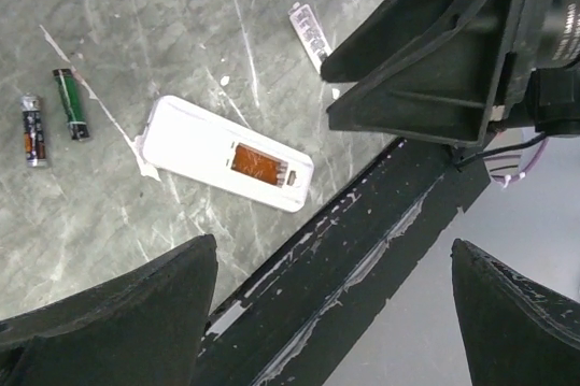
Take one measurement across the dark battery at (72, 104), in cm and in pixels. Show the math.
Physical size: about 4.3 cm
Opposite edges: (62, 68), (82, 140)
Size in pixels = sqrt((82 - 62)^2 + (140 - 68)^2) = 75 px
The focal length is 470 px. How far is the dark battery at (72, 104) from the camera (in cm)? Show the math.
Distance from the camera = focal length * physical size / size in pixels = 470 * 4.3 / 75 = 26.9 cm
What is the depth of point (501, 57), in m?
0.213
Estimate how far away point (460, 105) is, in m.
0.240
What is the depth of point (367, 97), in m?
0.237
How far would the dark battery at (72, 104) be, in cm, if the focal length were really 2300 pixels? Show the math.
Distance from the camera = focal length * physical size / size in pixels = 2300 * 4.3 / 75 = 131.9 cm
